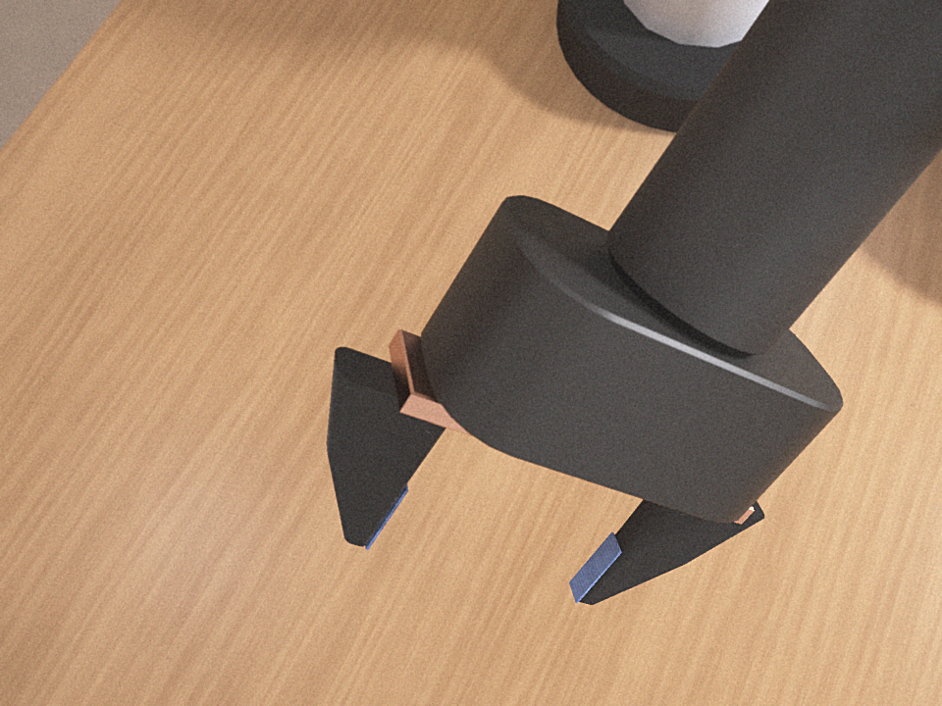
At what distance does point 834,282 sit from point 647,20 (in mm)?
158

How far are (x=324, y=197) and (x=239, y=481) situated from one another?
0.489ft

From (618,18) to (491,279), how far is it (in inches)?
12.71

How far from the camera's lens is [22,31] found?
5.091 feet

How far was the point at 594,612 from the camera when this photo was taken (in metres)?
0.385

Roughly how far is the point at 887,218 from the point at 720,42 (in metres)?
0.120

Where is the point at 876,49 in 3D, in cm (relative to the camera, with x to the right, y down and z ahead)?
(6.9, -5.1, 15.4)

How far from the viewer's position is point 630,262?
18.4cm

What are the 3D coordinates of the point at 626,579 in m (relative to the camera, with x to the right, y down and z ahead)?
(0.042, 0.062, 0.247)

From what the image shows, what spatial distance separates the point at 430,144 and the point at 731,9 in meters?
0.159

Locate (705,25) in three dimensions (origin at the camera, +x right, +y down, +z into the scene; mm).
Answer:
(112, -157, 437)

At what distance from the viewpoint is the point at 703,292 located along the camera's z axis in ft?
0.578

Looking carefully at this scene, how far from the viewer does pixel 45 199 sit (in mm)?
461

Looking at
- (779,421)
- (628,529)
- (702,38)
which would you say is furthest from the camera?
(702,38)

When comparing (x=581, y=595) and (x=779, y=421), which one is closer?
(x=779, y=421)

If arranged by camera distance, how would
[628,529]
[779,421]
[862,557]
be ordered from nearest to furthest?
[779,421]
[628,529]
[862,557]

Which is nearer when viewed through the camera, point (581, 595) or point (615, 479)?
point (615, 479)

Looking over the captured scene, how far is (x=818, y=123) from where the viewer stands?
6.31 inches

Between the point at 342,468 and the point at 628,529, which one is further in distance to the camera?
the point at 628,529

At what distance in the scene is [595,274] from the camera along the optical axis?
18.3 cm

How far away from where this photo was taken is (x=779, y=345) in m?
0.212

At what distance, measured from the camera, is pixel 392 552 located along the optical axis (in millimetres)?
395

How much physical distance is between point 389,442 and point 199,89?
0.349 meters
